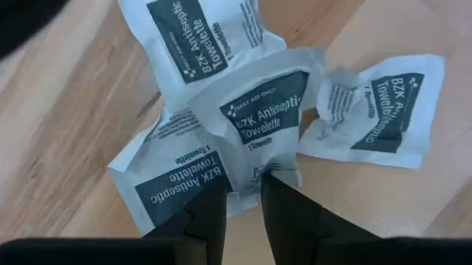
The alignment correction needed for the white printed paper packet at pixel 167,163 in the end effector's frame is 32 millimetres to the left and 12 millimetres up.
